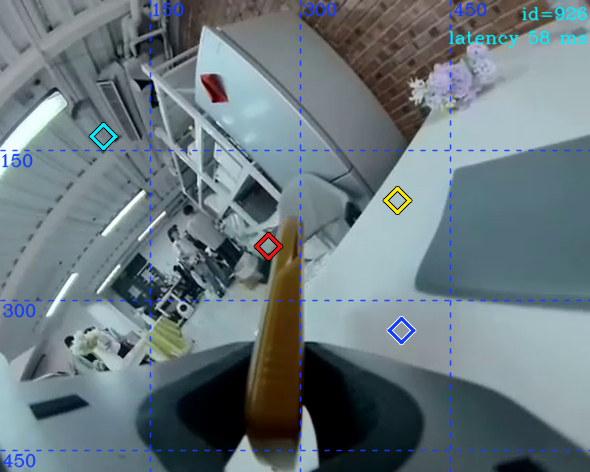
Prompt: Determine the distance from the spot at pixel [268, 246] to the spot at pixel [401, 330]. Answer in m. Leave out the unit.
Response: 2.27

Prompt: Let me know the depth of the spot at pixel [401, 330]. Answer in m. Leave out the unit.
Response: 0.15

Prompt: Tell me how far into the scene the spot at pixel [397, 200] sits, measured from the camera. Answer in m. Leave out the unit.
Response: 0.28

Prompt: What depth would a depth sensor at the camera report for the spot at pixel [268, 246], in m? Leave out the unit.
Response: 2.39

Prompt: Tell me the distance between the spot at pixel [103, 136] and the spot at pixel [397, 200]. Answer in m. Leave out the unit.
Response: 3.46

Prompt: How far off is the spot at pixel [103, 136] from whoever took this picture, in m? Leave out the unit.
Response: 2.00

